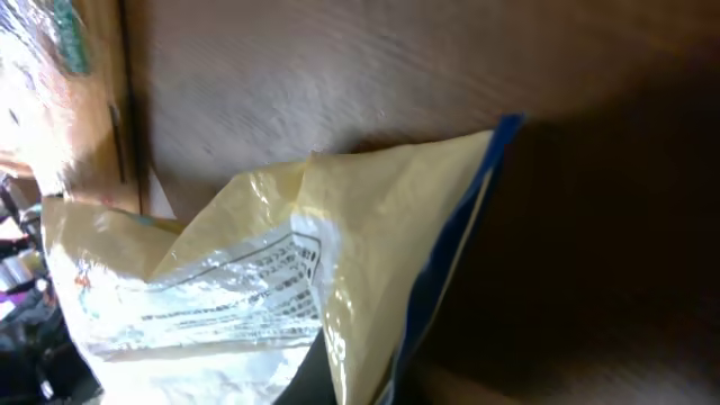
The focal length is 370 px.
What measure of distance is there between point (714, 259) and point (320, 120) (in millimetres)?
71

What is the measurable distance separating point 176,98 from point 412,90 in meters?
0.103

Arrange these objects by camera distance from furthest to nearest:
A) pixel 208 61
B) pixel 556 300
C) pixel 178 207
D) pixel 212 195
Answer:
pixel 178 207 → pixel 212 195 → pixel 208 61 → pixel 556 300

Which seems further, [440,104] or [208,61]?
[208,61]

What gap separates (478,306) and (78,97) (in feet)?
0.591

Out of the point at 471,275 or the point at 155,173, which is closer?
the point at 471,275

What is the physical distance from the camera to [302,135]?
0.091 m

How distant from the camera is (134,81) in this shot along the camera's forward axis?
153 mm

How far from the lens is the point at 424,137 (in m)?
0.067

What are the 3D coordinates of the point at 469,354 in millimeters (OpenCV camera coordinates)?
(25, 34, 81)

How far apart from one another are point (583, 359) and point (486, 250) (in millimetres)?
24

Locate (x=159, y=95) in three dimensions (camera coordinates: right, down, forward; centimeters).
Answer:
(-7.7, -4.1, 14.1)

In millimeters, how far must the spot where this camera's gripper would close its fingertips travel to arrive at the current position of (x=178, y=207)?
123

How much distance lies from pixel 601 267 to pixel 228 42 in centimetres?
9.8

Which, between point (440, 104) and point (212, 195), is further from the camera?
point (212, 195)

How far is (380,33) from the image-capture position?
64mm

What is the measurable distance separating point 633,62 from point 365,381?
0.061 m

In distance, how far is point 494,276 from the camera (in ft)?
0.220

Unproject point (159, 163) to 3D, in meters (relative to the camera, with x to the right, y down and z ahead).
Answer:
(-0.093, -0.018, 0.171)

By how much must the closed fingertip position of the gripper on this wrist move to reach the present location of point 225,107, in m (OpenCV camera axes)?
(-0.040, -0.063, 0.016)

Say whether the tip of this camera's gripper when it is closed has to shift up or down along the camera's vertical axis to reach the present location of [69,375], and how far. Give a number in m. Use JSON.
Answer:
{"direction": "down", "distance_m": 0.143}

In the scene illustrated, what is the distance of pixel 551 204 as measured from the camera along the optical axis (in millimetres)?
55

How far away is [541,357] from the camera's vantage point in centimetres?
6.8

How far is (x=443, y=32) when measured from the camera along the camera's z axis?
57 millimetres

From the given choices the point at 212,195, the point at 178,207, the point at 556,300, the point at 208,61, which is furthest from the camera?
the point at 178,207

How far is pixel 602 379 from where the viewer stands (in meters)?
0.061

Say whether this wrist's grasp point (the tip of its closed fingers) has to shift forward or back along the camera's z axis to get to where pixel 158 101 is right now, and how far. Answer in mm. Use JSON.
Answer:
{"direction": "forward", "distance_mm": 50}
